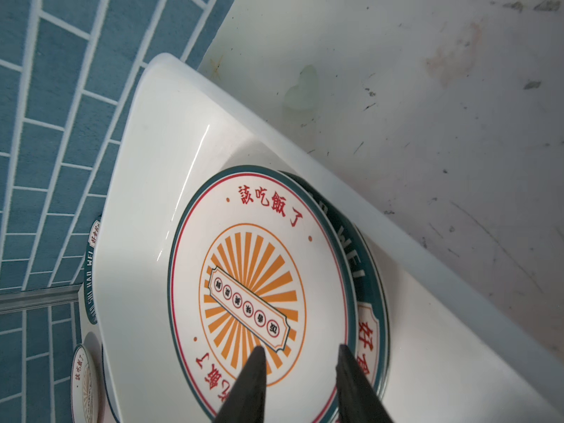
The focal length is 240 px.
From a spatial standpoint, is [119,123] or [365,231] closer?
[365,231]

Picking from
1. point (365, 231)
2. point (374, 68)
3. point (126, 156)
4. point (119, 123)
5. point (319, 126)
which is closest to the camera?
point (365, 231)

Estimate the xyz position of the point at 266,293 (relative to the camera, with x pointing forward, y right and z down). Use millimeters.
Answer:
(169, -10, 55)

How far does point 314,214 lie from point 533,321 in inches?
4.28

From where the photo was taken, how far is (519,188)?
0.103m

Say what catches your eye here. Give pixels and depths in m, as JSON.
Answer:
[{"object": "glossy sunburst plate", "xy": [245, 256], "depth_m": 0.183}]

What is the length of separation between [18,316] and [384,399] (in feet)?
2.665

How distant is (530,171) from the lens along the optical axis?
0.101 m

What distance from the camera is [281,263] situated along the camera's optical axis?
0.527 ft

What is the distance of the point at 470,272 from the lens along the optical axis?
0.367ft

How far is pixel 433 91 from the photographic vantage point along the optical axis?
0.429ft

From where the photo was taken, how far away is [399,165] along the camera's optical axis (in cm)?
13.9

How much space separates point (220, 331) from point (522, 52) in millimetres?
246

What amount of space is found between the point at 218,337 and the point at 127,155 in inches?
6.97

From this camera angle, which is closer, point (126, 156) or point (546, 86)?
point (546, 86)

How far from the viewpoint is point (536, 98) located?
10.2 cm

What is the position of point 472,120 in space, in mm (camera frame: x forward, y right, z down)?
(117, 98, -43)

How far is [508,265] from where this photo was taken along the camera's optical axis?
0.338ft
